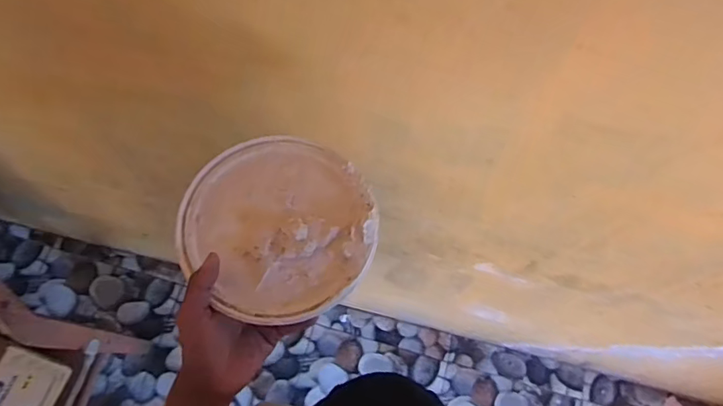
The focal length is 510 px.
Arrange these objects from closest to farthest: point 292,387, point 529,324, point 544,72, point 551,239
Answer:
point 544,72, point 551,239, point 529,324, point 292,387

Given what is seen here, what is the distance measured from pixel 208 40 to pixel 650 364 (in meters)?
1.514

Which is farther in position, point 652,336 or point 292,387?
point 292,387

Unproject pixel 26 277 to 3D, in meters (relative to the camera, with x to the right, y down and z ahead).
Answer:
(-0.977, 0.217, 1.477)

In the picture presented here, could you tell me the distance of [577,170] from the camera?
22.62 inches

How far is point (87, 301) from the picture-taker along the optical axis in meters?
1.468

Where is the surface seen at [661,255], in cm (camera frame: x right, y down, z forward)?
(41.9, 7.4, 70.7)

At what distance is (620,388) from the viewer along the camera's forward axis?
4.972 ft

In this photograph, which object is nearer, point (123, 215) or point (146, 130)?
point (146, 130)

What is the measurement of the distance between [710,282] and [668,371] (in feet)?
2.797

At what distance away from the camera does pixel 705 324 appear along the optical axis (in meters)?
0.927

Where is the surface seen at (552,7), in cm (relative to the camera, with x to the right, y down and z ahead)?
(13.7, -14.1, 36.4)

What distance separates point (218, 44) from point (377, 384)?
0.411 metres

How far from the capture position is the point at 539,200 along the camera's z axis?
0.665 metres

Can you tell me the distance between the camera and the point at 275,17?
43.0 centimetres

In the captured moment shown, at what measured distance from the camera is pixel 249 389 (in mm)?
1413

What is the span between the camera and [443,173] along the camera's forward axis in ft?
2.115

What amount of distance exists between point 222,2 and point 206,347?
0.290 m

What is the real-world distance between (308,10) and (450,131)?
0.672 ft

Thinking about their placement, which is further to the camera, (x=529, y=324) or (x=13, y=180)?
(x=529, y=324)

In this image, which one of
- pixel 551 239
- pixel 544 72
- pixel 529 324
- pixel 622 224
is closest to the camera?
pixel 544 72

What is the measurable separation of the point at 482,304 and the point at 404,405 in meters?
0.742

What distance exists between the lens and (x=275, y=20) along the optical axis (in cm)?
43.4
